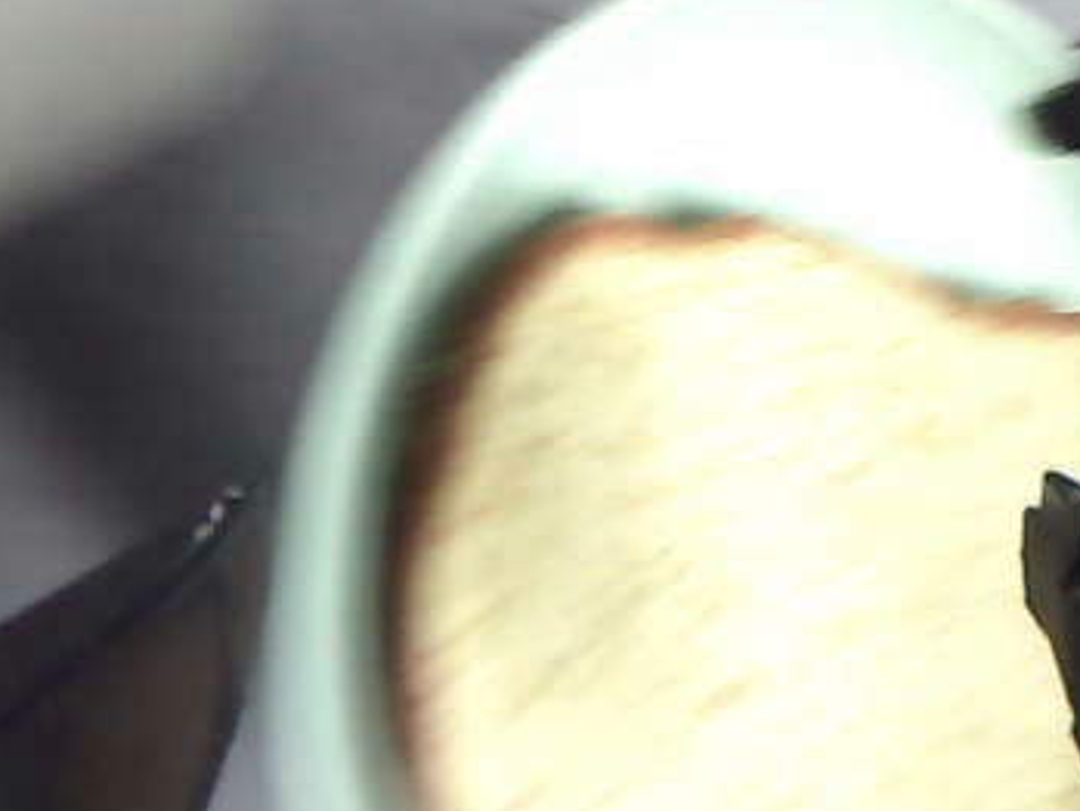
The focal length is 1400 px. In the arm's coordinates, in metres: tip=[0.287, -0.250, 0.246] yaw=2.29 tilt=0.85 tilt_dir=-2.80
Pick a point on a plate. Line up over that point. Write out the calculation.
Plate: at (830, 91)
Going straight down, the gripper lands at: (436, 641)
Gap right in the picture ≈ 0.065 m
Gap up in the picture ≈ 0.099 m
Picture right, in the arm's axes = (cos(yaw), sin(yaw)) = (cos(2.29), sin(2.29)) = (-0.659, 0.752)
Picture up, in the arm's axes = (-sin(yaw), cos(yaw)) = (-0.752, -0.659)
Move = gap right · picture right + gap up · picture up = 0.065 · (-0.659, 0.752) + 0.099 · (-0.752, -0.659) = (-0.117, -0.016) m
New position = tip + move = (0.287, -0.250) + (-0.117, -0.016) = (0.170, -0.266) m
Distance to move = √((-0.117)² + (-0.016)²) = 0.118 m
Already lined up (within 0.02 m)? 0.118 ≥ 0.02, so no
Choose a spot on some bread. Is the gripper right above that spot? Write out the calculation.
Bread: at (728, 694)
Going straight down, the gripper lands at: (436, 641)
Gap right in the picture ≈ 0.048 m
Gap up in the picture ≈ -0.006 m
Picture right, in the arm's axes = (cos(yaw), sin(yaw)) = (cos(2.29), sin(2.29)) = (-0.659, 0.752)
Picture up, in the arm's axes = (-sin(yaw), cos(yaw)) = (-0.752, -0.659)
Move = gap right · picture right + gap up · picture up = 0.048 · (-0.659, 0.752) + (-0.006) · (-0.752, -0.659) = (-0.027, 0.040) m
New position = tip + move = (0.287, -0.250) + (-0.027, 0.040) = (0.260, -0.210) m
Distance to move = √((-0.027)² + 0.040²) = 0.048 m
Lined up (within 0.02 m)? 0.048 ≥ 0.02, so no
